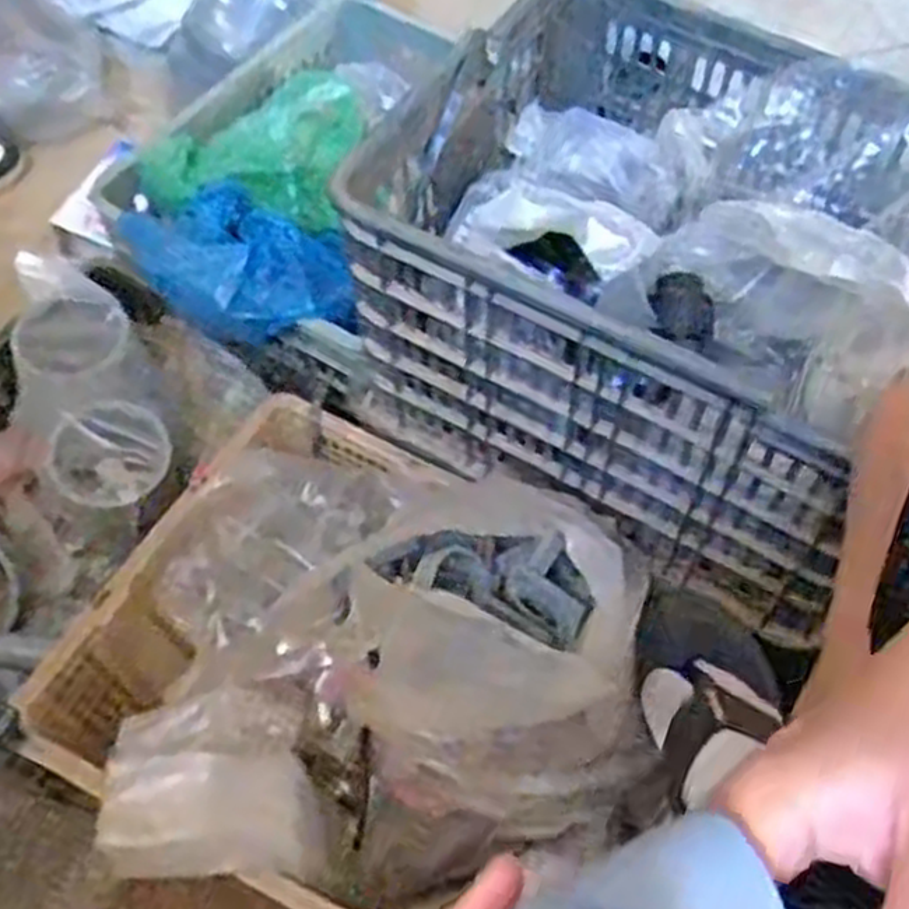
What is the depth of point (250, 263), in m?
0.918
